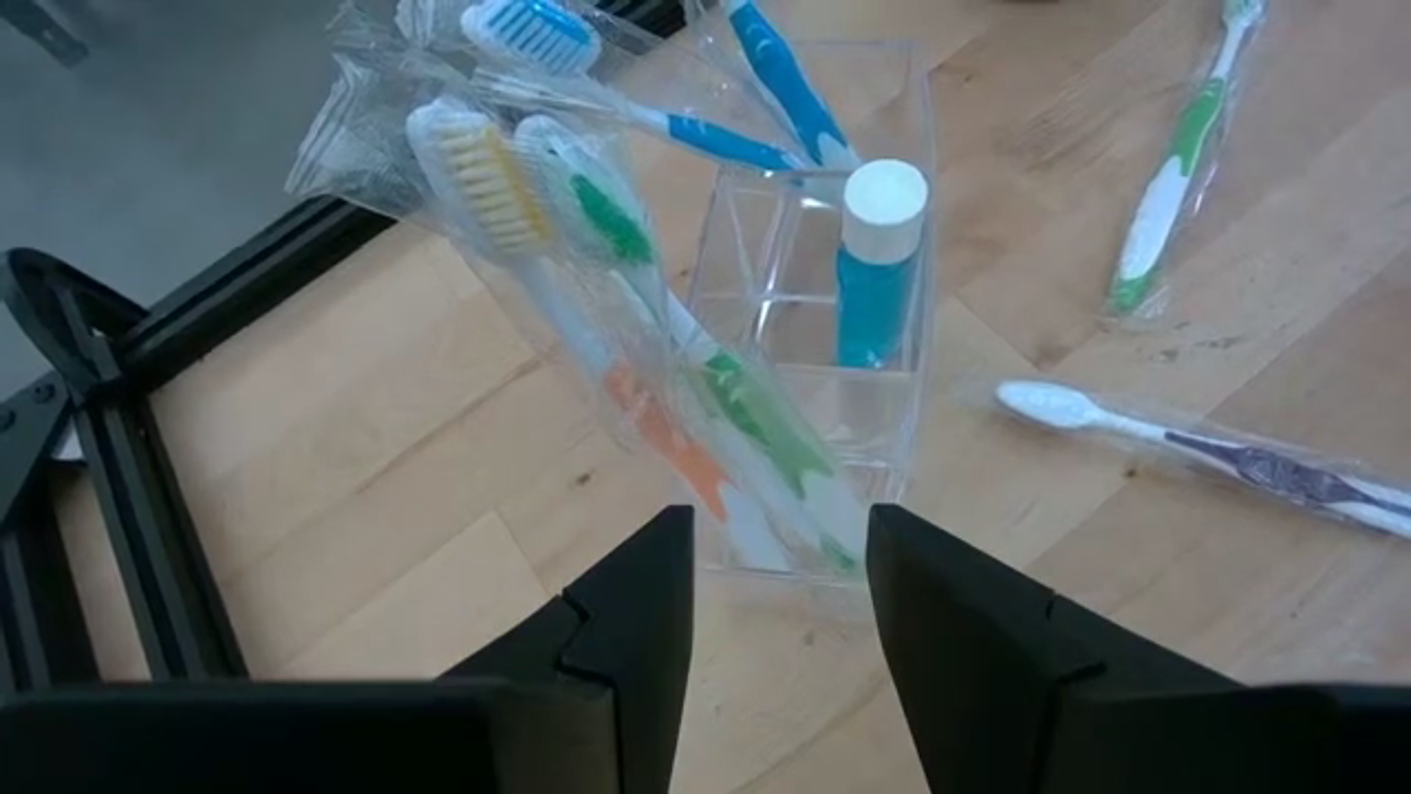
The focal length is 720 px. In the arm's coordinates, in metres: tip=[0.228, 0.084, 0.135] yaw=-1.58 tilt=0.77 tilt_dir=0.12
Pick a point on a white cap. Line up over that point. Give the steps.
White cap: pixel (885, 190)
Going straight down, the gripper lands at: (796, 631)
Error right in the image ~ 0.031 m
Error up in the image ~ 0.105 m
Image right, in the arm's axes = (cos(yaw), sin(yaw)) = (cos(-1.58), sin(-1.58)) = (-0.009, -1.000)
Image up, in the arm's axes = (-sin(yaw), cos(yaw)) = (1.000, -0.009)
Move = error right * image right + error up * image up = 0.031 * (-0.009, -1.000) + 0.105 * (1.000, -0.009) = (0.105, -0.032) m
New position = tip + move = (0.228, 0.084) + (0.105, -0.032) = (0.333, 0.052) m
Distance to move = sqrt(0.105**2 + (-0.032)**2) = 0.110 m
Lined up before the move (within 0.02 m)? 0.110 >= 0.02, so no
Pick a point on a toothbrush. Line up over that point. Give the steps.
Toothbrush: pixel (1330, 492)
Going straight down, the gripper lands at: (796, 631)
Error right in the image ~ 0.170 m
Error up in the image ~ 0.037 m
Image right, in the arm's axes = (cos(yaw), sin(yaw)) = (cos(-1.58), sin(-1.58)) = (-0.009, -1.000)
Image up, in the arm's axes = (-sin(yaw), cos(yaw)) = (1.000, -0.009)
Move = error right * image right + error up * image up = 0.170 * (-0.009, -1.000) + 0.037 * (1.000, -0.009) = (0.035, -0.170) m
New position = tip + move = (0.228, 0.084) + (0.035, -0.170) = (0.263, -0.086) m
Distance to move = sqrt(0.035**2 + (-0.170)**2) = 0.174 m
Lined up before the move (within 0.02 m)? 0.174 >= 0.02, so no
